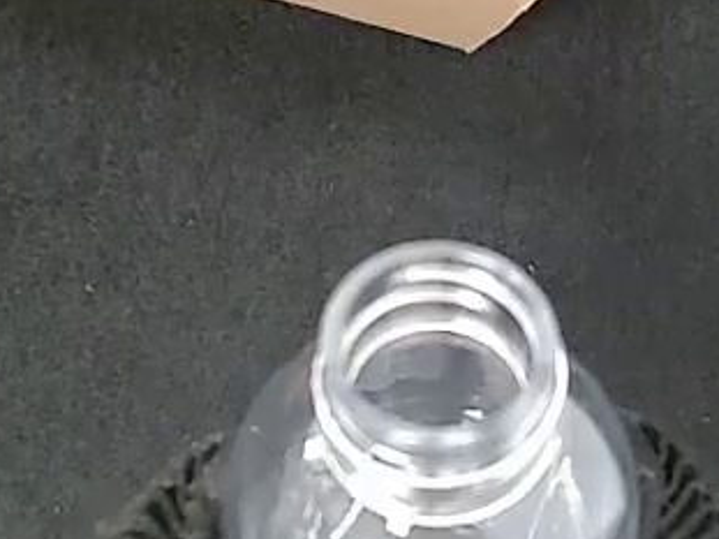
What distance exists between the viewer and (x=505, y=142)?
219 millimetres

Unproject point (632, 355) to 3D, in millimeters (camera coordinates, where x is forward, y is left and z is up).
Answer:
(223, -59, -19)

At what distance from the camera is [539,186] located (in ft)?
0.72

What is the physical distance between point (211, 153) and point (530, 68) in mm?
68

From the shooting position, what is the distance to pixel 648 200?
0.22 metres

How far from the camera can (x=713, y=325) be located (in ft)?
0.74

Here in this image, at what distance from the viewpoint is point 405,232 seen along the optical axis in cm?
21.8

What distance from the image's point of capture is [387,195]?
21.7 centimetres

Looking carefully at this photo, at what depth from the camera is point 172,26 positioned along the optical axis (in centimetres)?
21.3

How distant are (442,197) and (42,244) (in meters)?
0.08

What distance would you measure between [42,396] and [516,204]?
0.10m

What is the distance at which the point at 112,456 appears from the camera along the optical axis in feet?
0.71

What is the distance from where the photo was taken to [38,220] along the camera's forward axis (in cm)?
21.2

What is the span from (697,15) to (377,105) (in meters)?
0.07

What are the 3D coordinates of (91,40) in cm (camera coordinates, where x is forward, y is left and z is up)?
(21.2, 5.1, 4.4)

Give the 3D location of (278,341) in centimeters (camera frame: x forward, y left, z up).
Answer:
(21.7, 1.6, -1.5)

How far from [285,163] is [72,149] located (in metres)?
0.04

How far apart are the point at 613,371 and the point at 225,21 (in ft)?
0.35
